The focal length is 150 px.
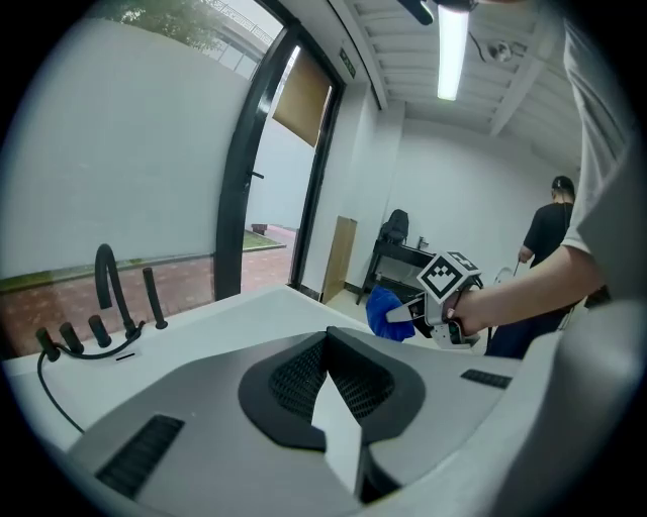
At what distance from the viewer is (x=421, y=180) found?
167.5cm

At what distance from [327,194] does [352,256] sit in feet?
3.000

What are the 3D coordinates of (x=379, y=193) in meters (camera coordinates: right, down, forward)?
(0.718, -0.823, 1.801)

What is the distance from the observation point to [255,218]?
3.470 feet

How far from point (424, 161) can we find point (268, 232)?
11.274 ft

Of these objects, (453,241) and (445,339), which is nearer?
(445,339)

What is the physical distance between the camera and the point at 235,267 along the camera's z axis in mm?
1019

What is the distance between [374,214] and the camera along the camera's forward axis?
1.863 metres

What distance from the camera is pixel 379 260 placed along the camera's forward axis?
6.487 feet

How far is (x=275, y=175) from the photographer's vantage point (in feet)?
3.508

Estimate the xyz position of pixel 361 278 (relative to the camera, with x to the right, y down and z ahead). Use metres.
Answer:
(0.517, 0.279, 2.025)

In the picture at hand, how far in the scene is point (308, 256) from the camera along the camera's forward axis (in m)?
1.665

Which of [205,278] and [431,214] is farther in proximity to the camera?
[431,214]

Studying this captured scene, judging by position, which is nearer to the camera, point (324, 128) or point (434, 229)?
point (324, 128)

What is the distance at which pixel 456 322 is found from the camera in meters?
0.185

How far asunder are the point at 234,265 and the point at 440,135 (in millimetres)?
2878

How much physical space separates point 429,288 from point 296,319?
25.56 inches

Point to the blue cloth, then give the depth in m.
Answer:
(384, 312), 0.306 m

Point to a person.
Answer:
(551, 217)
